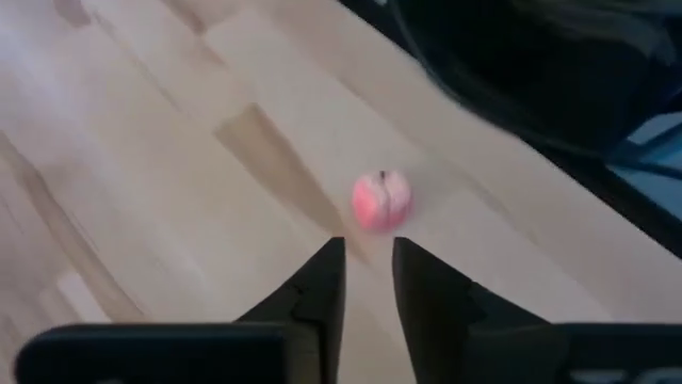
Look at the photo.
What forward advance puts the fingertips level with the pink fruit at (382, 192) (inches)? 2.6
